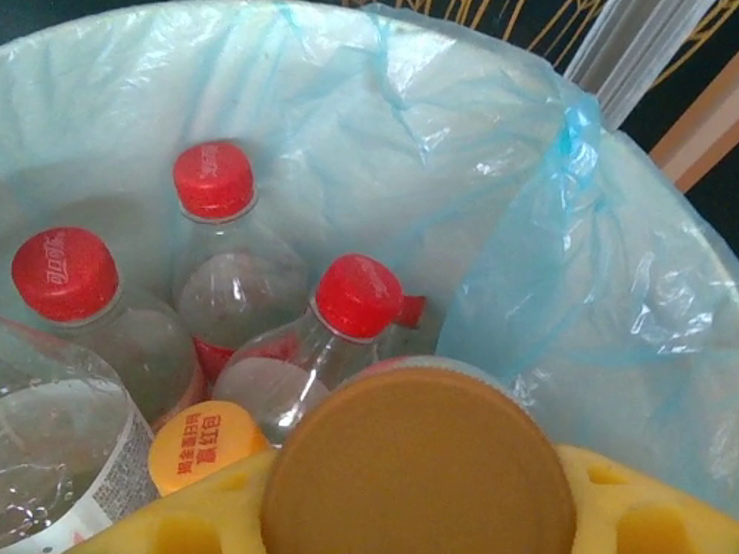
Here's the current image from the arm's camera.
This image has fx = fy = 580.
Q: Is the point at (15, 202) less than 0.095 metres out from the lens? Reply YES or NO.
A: NO.
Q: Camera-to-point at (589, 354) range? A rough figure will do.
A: 0.22 metres.
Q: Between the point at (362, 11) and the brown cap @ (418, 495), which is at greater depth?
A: The point at (362, 11).
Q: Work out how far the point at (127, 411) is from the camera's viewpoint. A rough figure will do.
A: 0.19 metres.
